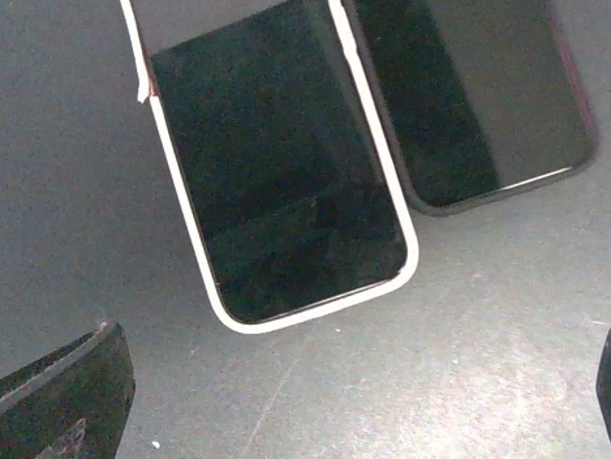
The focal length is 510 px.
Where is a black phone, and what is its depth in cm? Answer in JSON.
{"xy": [252, 80], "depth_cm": 18.6}
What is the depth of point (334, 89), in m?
0.189
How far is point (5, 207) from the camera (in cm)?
18.8
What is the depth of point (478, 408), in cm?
18.8
